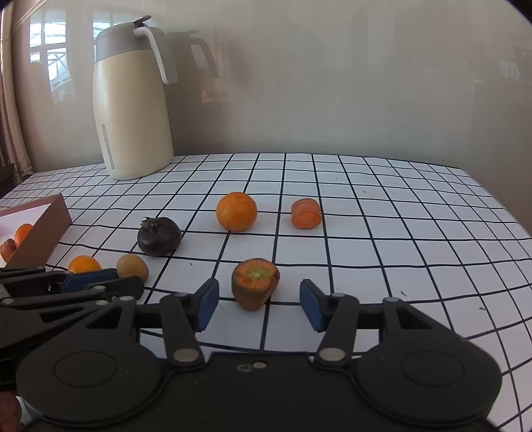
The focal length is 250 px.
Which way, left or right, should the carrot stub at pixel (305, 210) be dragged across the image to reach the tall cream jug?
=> left
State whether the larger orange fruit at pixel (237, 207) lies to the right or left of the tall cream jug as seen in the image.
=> right
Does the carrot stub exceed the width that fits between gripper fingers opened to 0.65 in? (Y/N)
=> Y
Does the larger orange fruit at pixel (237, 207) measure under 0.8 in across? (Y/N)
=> N
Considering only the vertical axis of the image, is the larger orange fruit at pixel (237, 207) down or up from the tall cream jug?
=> down
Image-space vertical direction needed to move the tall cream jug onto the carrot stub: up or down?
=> down
